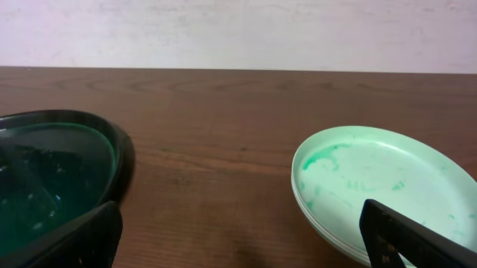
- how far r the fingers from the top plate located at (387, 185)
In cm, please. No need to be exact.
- Roughly 25 cm
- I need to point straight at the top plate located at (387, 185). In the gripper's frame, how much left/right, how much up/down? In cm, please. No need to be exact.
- Right: 17 cm; down: 10 cm
